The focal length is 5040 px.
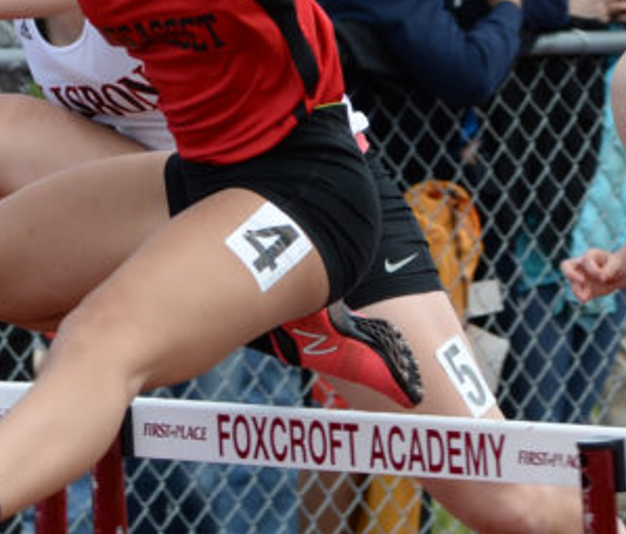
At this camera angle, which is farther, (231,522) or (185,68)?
(231,522)

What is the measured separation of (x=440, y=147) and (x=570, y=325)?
750 millimetres

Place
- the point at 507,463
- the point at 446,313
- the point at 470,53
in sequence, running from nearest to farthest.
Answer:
the point at 507,463, the point at 446,313, the point at 470,53

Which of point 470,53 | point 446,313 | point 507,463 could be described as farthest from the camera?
point 470,53

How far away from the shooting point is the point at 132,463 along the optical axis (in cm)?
1355

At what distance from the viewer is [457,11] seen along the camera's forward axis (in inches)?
505

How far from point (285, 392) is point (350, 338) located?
14.2 feet

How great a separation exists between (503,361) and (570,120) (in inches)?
26.1

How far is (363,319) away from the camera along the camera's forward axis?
937 centimetres

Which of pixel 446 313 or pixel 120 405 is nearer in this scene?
pixel 120 405

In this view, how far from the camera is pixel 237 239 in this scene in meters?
8.48

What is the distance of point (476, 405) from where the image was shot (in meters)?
9.58

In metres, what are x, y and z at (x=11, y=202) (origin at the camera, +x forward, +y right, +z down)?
(9.42, -0.56, -0.12)

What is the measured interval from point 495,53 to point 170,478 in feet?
5.25

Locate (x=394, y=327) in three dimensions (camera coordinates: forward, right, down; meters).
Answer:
(9.60, 0.16, 0.12)

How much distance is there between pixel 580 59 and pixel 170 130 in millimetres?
4026

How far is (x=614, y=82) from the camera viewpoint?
1105cm

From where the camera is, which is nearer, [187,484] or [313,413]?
[313,413]

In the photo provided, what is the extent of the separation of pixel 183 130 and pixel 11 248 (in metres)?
0.53

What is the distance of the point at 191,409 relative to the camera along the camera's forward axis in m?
8.73

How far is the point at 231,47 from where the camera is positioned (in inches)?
342

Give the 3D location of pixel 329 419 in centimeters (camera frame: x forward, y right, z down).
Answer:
(850, 3, 26)

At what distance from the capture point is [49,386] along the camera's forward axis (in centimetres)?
804
